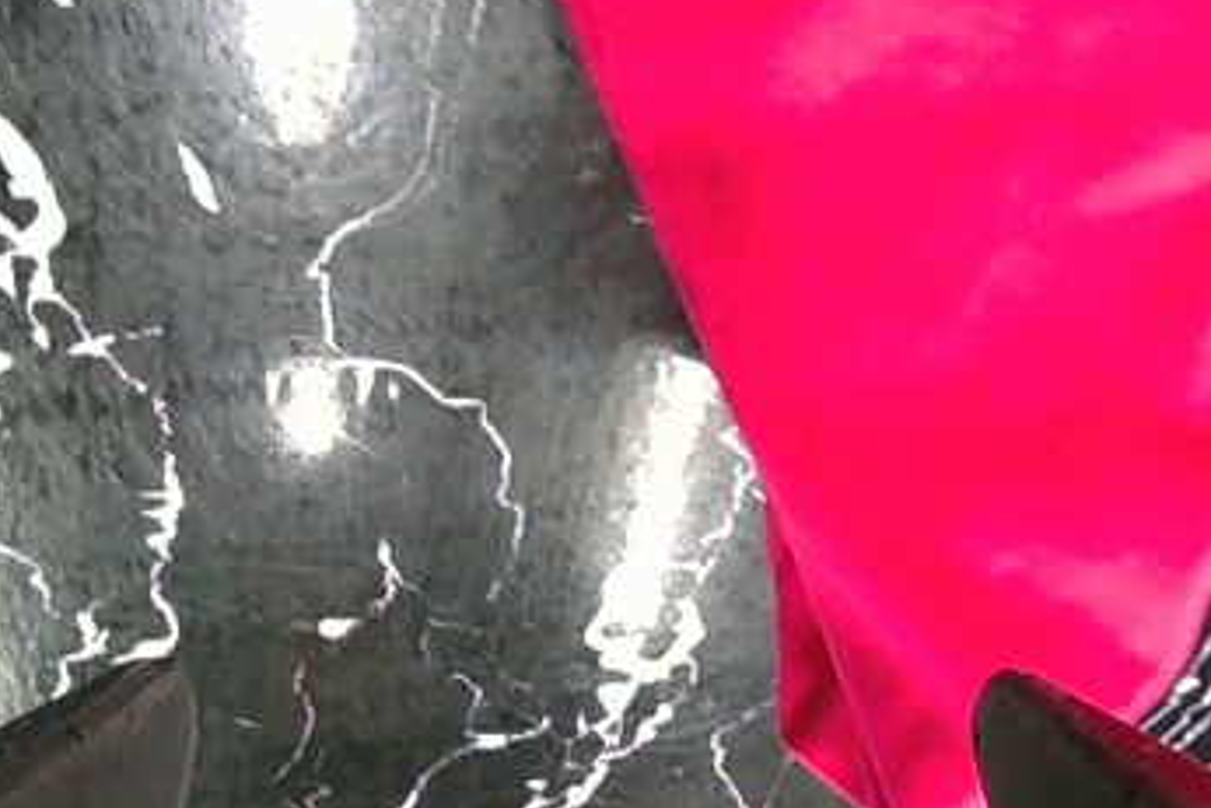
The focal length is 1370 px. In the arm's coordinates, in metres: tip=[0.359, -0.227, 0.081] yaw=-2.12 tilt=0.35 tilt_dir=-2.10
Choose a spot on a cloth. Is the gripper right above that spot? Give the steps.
Cloth: at (1146, 82)
Where the gripper would land: (423, 309)
Offset right in the image ~ 0.077 m
Offset up in the image ~ 0.043 m
Image right, in the arm's axes = (cos(yaw), sin(yaw)) = (cos(-2.12), sin(-2.12)) = (-0.522, -0.853)
Image up, in the arm's axes = (-sin(yaw), cos(yaw)) = (0.853, -0.522)
Move = offset right * image right + offset up * image up = 0.077 * (-0.522, -0.853) + 0.043 * (0.853, -0.522) = (-0.004, -0.088) m
Target = tip + move = (0.359, -0.227) + (-0.004, -0.088) = (0.355, -0.315) m
Length of the move = sqrt((-0.004)**2 + (-0.088)**2) = 0.088 m
Lined up (within 0.02 m)? 0.088 >= 0.02, so no
